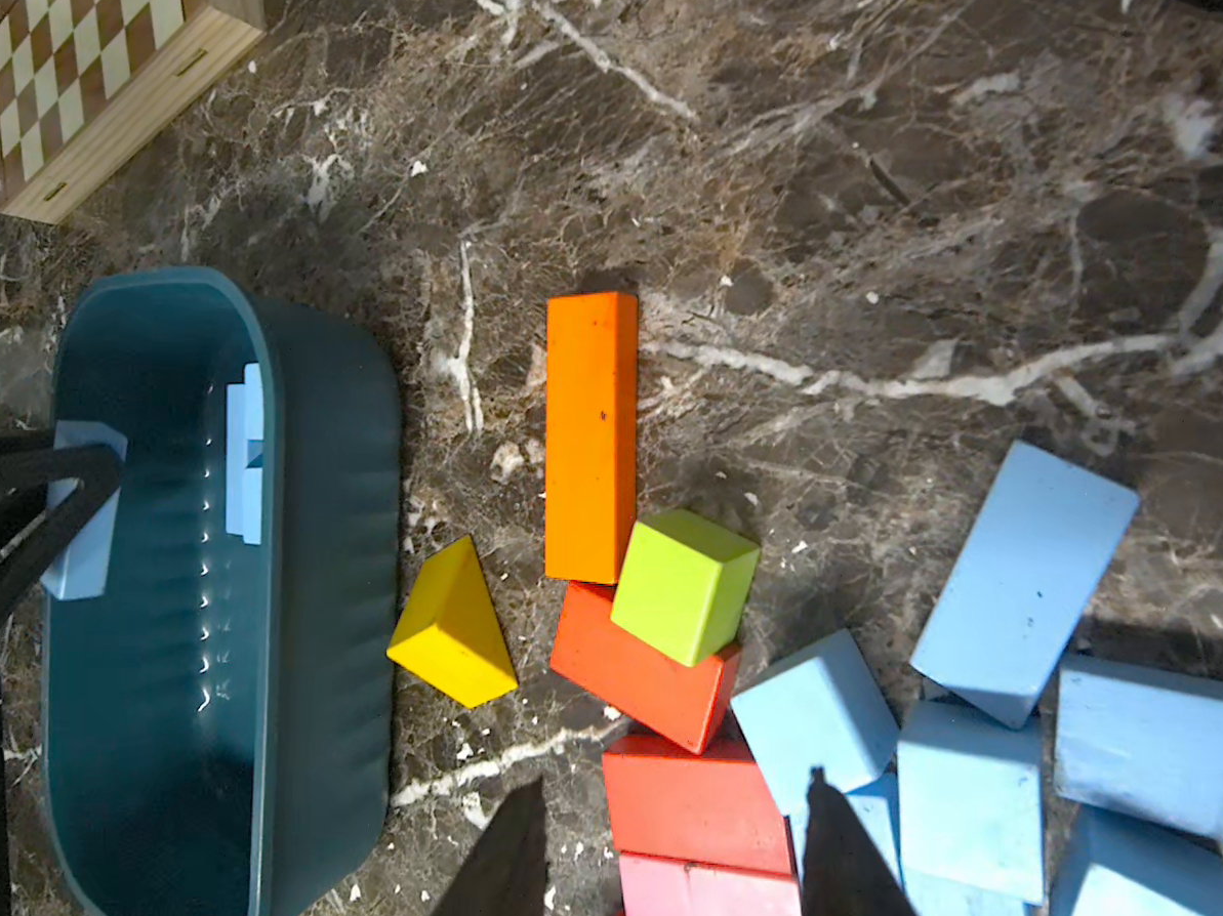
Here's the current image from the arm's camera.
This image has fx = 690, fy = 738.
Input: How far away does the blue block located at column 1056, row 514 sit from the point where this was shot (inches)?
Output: 6.4 in
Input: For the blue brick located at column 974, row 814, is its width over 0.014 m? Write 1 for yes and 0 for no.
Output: 1
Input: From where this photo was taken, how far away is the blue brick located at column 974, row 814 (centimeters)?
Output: 15.8 cm
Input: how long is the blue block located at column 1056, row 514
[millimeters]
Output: 60 mm
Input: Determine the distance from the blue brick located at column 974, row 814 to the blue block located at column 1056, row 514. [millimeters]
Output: 67 mm
